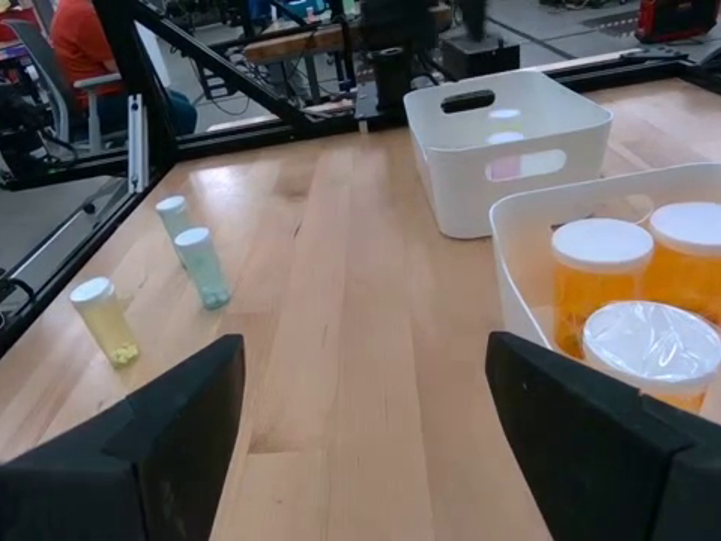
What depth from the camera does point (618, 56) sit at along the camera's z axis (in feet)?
2.390

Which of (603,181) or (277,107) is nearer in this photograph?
(603,181)

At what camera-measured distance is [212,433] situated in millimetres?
82

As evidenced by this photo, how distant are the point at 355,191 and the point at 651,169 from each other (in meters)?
0.283

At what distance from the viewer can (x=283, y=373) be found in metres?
0.310

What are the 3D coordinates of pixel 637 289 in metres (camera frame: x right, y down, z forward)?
(0.135, 0.009, 0.246)

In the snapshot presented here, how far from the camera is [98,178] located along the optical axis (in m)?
0.796

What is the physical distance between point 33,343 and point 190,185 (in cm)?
31.4

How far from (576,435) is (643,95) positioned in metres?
0.685

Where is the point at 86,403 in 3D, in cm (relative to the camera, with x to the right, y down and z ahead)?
(-18.4, 8.9, 31.3)

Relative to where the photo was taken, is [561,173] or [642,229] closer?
[642,229]

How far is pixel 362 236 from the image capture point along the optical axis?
446 millimetres

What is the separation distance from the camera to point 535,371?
0.088 metres

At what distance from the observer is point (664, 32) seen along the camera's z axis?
11.379 ft

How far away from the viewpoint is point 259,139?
726 mm

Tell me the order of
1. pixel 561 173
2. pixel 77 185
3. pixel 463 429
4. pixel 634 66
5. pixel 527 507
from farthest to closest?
pixel 77 185 → pixel 634 66 → pixel 561 173 → pixel 463 429 → pixel 527 507

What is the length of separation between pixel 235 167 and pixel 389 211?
11.66 inches
